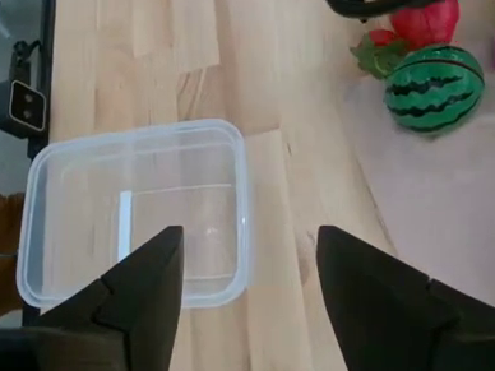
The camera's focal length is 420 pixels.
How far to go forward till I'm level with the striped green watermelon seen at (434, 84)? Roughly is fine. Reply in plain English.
173 mm ahead.
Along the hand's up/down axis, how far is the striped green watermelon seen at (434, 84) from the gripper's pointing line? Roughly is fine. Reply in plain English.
A correction of 15 mm up.
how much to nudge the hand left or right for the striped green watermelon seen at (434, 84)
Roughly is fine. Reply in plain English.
129 mm right.
